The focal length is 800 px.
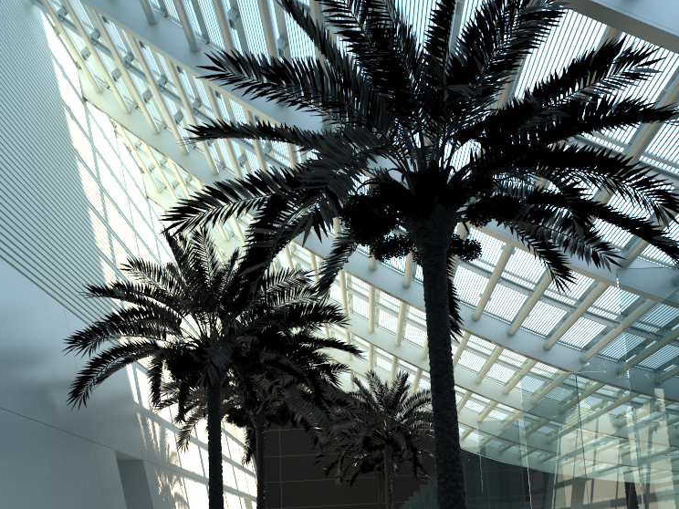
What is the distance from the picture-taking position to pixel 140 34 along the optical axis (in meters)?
15.5

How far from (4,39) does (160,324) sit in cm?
634

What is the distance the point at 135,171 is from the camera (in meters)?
27.1

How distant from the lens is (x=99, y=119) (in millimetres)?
23596

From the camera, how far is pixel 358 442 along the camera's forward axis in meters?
24.0

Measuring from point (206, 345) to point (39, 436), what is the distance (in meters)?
2.94

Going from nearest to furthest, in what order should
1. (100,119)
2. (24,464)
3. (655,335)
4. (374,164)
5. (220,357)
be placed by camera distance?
(655,335) → (24,464) → (220,357) → (374,164) → (100,119)

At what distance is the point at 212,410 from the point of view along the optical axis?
522 inches

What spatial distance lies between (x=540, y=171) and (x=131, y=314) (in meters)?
8.68

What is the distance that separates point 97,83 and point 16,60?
517cm

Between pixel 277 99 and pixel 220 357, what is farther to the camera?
pixel 277 99

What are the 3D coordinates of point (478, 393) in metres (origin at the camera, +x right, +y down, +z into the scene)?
(4.48, 4.45, 25.11)

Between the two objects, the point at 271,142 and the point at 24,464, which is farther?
the point at 271,142

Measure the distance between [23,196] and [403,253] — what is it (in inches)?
329

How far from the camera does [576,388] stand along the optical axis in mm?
6931

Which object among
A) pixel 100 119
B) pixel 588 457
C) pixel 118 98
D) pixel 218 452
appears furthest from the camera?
pixel 100 119

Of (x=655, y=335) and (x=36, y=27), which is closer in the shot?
(x=655, y=335)

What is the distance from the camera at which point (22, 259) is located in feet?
43.5

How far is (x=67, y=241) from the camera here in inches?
640

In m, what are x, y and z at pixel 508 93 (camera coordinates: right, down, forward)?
(2.25, -2.11, 10.88)

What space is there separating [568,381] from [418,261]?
7.81ft

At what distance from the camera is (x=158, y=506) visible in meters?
16.8

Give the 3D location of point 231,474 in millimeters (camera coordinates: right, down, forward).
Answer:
(-3964, 7985, 28400)
